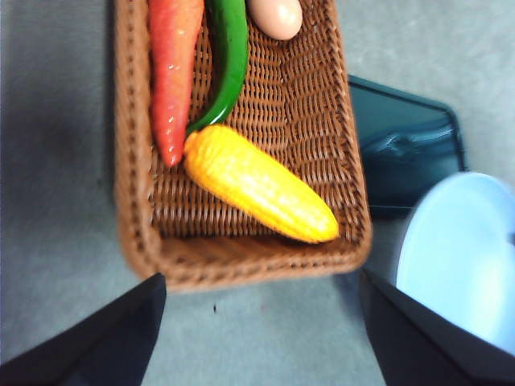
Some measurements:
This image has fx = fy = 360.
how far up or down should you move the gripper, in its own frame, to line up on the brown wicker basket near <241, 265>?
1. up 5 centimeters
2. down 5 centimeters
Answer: 2
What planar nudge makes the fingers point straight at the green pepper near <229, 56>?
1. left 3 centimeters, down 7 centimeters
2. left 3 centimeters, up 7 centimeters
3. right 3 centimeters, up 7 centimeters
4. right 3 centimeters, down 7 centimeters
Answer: 2
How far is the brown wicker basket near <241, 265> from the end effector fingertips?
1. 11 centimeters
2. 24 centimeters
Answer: 1
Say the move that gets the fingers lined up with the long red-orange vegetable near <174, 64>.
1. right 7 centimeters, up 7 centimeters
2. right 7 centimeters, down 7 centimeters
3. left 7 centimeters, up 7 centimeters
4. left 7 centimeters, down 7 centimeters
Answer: 3
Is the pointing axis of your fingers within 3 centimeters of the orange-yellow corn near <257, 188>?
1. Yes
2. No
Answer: 1
